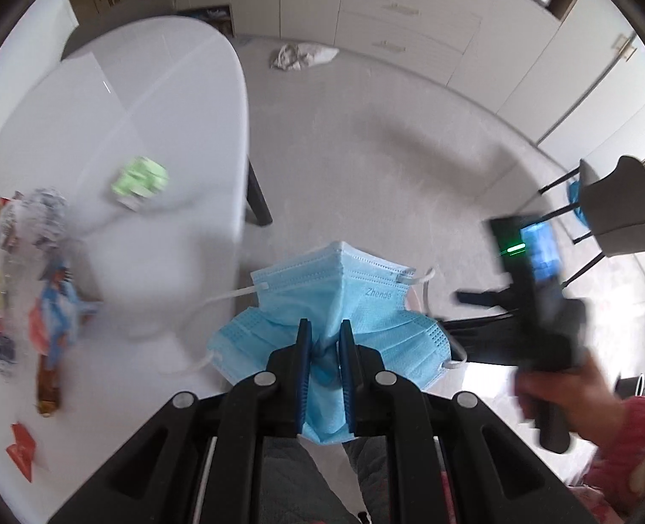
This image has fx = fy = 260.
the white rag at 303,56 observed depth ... 120.3 centimeters
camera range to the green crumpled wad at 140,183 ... 14.9 centimeters
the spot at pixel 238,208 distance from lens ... 17.0 centimeters
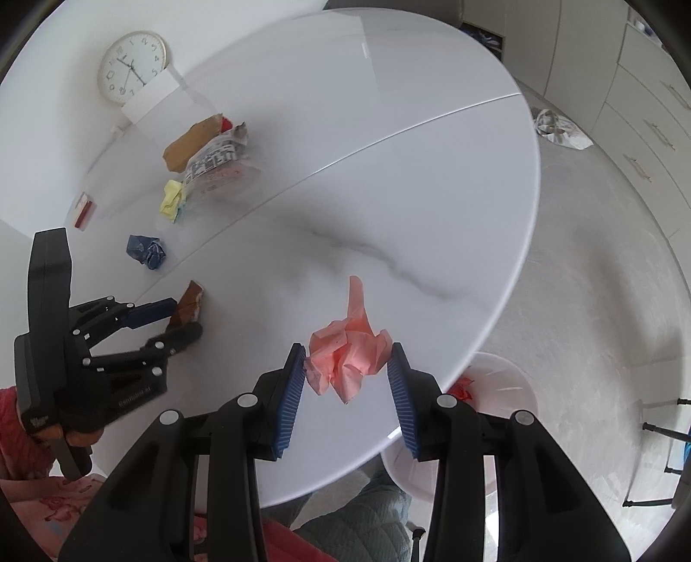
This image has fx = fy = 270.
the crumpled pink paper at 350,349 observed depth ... 10.8 centimeters
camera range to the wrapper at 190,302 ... 21.0 centimeters
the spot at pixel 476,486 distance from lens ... 4.3 centimeters
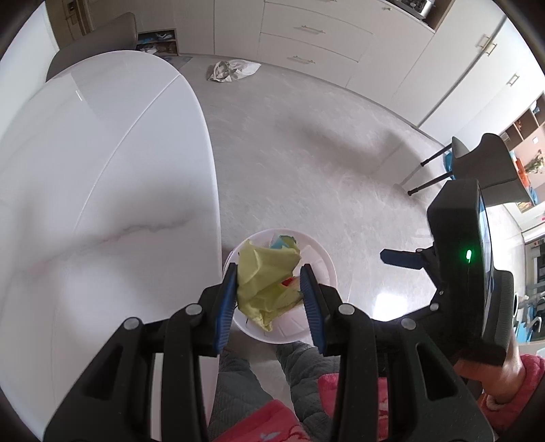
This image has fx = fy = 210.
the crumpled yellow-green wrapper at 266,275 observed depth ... 10.7 centimeters
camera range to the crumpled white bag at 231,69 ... 127.7 centimeters
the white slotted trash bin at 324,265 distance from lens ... 47.4 centimeters
